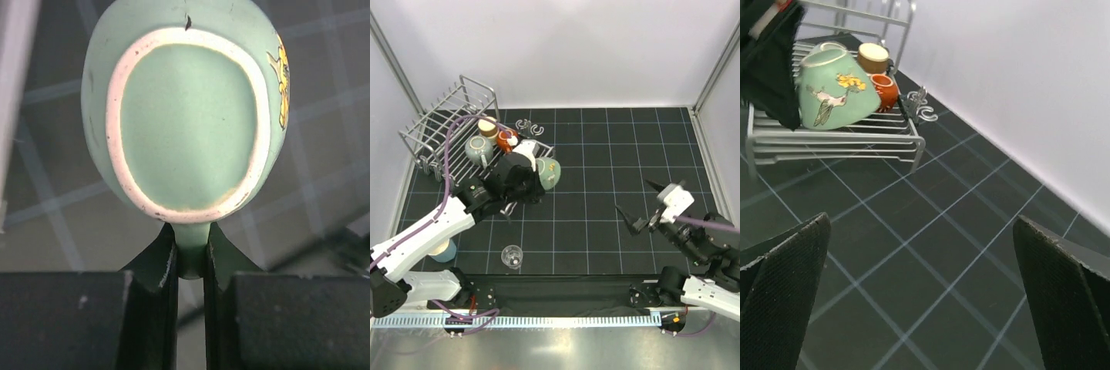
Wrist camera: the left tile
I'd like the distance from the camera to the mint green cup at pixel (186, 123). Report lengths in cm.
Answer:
7.0
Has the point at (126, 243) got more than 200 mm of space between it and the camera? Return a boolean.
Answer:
True
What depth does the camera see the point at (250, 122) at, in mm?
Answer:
74
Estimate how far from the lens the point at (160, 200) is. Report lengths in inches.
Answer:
3.2
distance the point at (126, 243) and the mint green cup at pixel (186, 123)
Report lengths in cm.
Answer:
29.5
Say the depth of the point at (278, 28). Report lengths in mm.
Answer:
391
